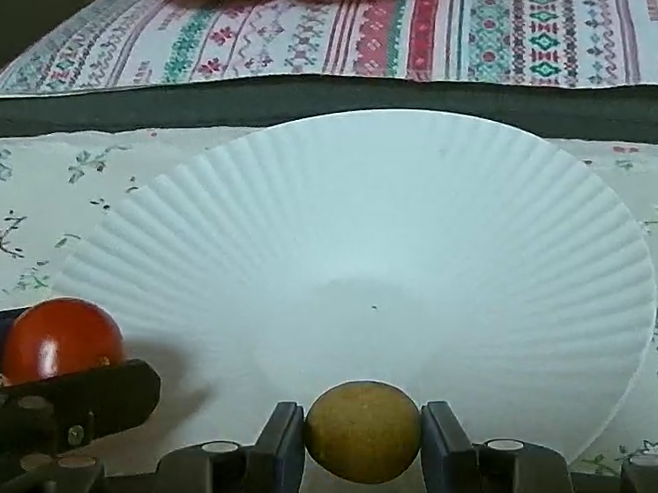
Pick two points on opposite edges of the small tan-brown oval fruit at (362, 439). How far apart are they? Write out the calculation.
Physical size ≈ 2.2 cm
Endpoints: (361, 484), (364, 381)
Apparent size = √((364 - 361)² + (484 - 381)²) = 103 px
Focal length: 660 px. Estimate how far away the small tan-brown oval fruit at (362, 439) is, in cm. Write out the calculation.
Distance from the camera = focal length × physical size / apparent size = 660 × 2.2 / 103 = 14.1 cm
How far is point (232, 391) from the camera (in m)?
0.224
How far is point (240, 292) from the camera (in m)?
0.261
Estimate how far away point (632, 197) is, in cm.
29.7
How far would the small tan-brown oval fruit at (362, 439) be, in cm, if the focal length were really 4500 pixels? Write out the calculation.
Distance from the camera = focal length × physical size / apparent size = 4500 × 2.2 / 103 = 96.1 cm
